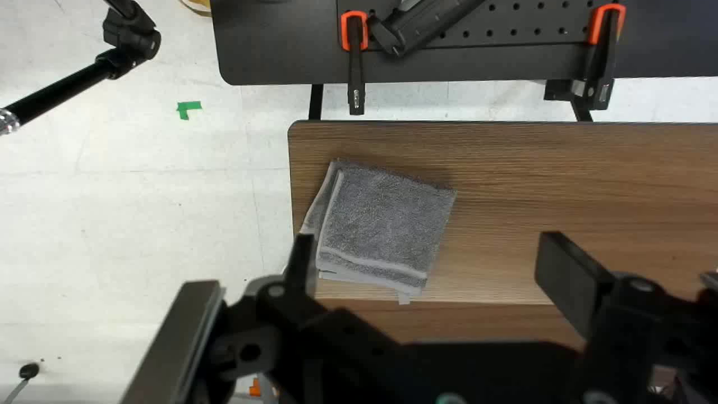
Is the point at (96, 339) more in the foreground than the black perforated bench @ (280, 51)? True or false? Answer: False
